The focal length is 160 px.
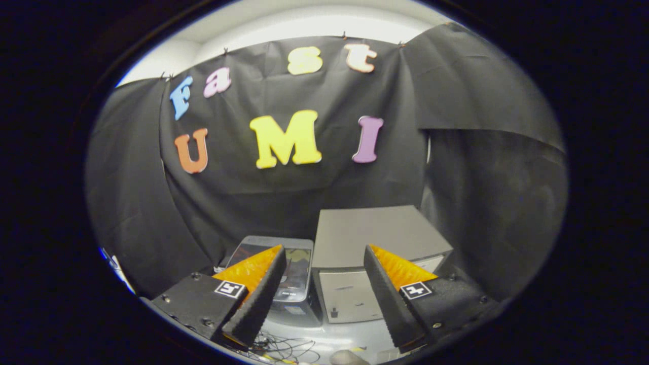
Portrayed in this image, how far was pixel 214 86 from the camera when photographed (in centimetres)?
59.0

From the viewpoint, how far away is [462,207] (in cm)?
55.2

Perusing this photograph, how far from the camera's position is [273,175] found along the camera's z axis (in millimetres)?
823

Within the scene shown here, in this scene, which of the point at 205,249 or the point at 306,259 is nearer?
the point at 306,259

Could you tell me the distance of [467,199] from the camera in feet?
1.72

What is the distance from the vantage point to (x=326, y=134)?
77.9 centimetres

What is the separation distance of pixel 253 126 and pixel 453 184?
3.399ft

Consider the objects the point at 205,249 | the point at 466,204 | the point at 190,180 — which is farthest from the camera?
the point at 205,249

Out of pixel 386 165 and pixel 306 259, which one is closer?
pixel 306 259

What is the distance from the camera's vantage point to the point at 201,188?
0.80 meters

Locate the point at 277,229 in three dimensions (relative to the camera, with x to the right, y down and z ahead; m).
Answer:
(-0.318, 0.323, 0.927)

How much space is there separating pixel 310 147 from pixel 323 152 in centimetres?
7.3

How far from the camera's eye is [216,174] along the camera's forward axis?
0.79m

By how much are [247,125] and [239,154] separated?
0.598 feet

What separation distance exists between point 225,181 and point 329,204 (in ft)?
2.08

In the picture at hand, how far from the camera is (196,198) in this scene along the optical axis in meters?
0.79

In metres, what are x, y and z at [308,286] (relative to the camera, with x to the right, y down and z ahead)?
(-0.083, 0.459, 0.513)

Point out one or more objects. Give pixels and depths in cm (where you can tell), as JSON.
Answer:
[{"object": "black cloth wall", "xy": [284, 193], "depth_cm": 86.0}, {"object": "small washing machine", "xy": [291, 276], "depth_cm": 56.5}, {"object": "pale floor", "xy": [344, 329]}, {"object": "bigger grey box", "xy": [375, 238], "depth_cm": 47.7}]
